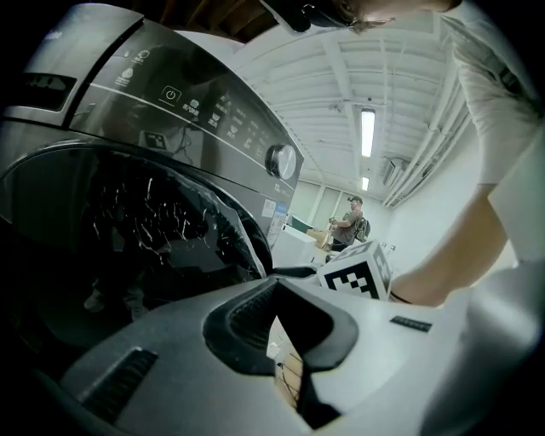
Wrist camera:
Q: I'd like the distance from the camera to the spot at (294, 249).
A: Around 2236 millimetres.
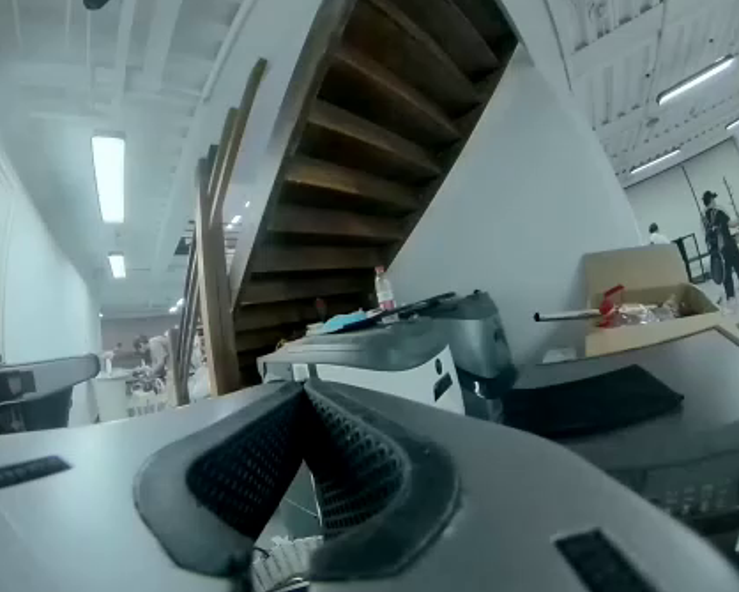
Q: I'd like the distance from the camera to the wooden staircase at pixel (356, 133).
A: Around 1097 millimetres.
